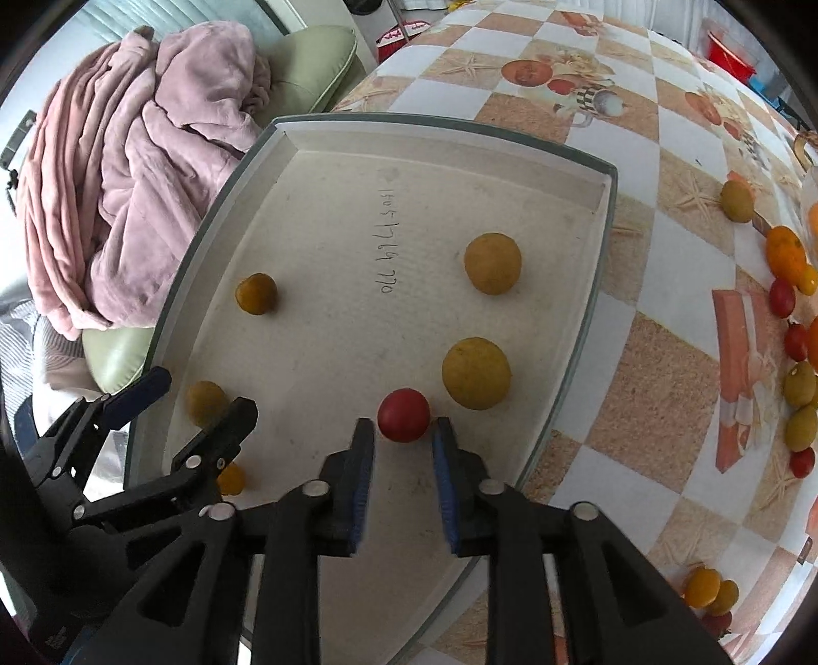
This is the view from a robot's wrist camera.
the move from the red cherry tomato @ (x=404, y=414) to the yellow fruit @ (x=475, y=368) in camera left/right, up/down, forward/back? (Unit: centimeters) Count right and up and forward as positive.

+2.5, +1.7, -0.5

Hey, can you tell me if the red cherry tomato @ (x=404, y=414) is narrower than 4 centimeters?

yep

Is the 6 centimeters finger gap wide enough to fit the yellow fruit @ (x=475, y=368)?

yep

